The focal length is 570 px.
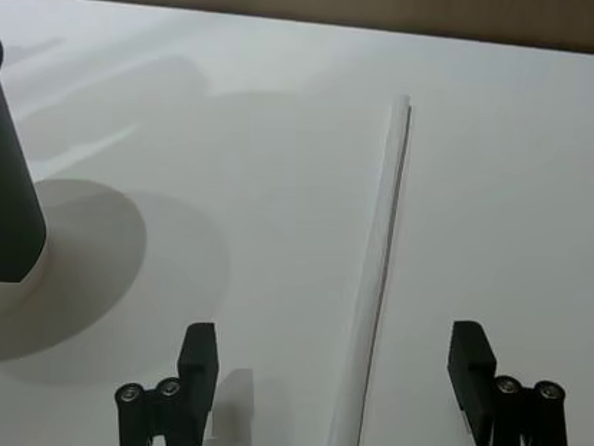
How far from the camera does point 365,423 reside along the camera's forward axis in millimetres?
183

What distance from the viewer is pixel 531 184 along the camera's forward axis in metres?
0.25

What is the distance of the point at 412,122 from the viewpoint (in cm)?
28.6

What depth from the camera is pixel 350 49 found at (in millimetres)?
336

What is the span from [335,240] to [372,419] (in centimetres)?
7.7

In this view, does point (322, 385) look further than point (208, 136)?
No

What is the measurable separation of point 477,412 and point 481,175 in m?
0.14

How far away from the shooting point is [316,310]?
0.21 metres

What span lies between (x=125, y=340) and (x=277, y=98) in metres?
0.16

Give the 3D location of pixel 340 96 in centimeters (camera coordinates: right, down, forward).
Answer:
(2.4, -6.8, 30.4)

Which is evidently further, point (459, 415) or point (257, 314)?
point (257, 314)

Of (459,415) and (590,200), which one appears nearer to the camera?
(459,415)

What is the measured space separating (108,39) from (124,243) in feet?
0.58

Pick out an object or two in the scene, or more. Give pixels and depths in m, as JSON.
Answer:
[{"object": "straw", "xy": [382, 224], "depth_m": 0.240}]

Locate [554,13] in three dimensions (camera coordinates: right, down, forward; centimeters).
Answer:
(14.6, -11.9, 31.6)

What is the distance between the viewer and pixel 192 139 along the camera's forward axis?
28.3 cm

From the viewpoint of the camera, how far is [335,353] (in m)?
0.20

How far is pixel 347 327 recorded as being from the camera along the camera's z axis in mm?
207
